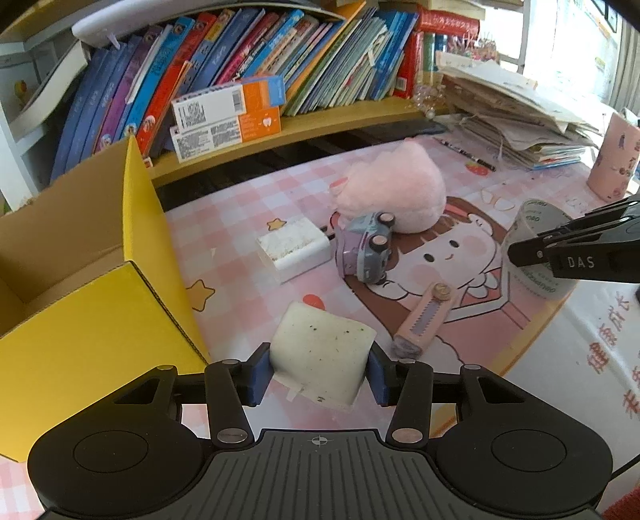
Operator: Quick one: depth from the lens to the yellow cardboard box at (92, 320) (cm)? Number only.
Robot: 10.5
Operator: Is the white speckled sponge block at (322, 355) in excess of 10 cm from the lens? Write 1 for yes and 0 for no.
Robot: 1
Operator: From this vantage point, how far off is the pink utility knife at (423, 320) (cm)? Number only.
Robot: 19.9
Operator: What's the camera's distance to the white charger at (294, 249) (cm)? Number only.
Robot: 23.5
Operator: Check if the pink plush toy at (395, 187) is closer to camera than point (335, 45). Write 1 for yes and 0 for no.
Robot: 1
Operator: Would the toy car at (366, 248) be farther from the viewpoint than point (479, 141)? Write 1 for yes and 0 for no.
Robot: 0
